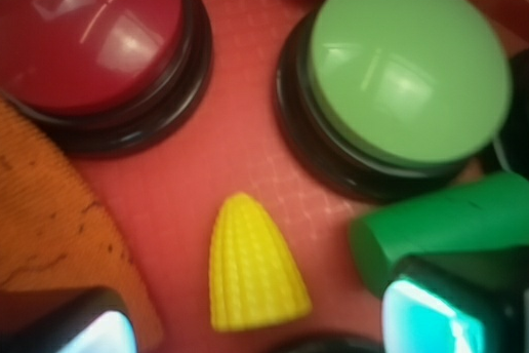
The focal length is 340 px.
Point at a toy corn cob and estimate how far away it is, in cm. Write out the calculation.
Pixel: (256, 283)
Edge pixels: (243, 194), (263, 326)
Size in the image = sqrt((263 - 243)^2 + (326 - 194)^2) = 134 px
Real size: about 4.2 cm
Distance from the camera = focal length * real size / size in the image = 340 * 4.2 / 134 = 10.7 cm
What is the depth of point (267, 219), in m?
0.111
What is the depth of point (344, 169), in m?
0.118
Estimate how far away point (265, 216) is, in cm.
11.2
